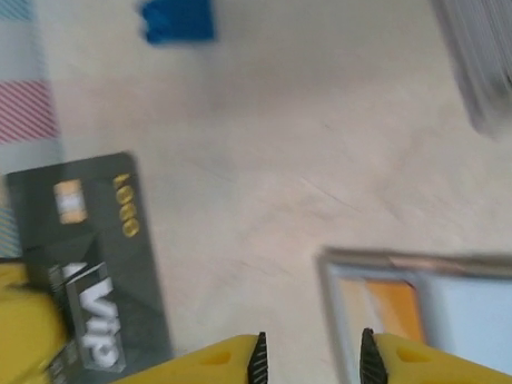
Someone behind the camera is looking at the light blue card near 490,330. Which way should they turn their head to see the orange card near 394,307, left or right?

left

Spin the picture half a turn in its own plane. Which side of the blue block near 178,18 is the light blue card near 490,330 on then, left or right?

left

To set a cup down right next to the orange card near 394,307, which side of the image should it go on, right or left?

right

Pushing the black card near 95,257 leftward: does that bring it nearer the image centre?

no

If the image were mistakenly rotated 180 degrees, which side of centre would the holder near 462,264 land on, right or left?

left

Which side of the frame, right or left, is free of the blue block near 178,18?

right

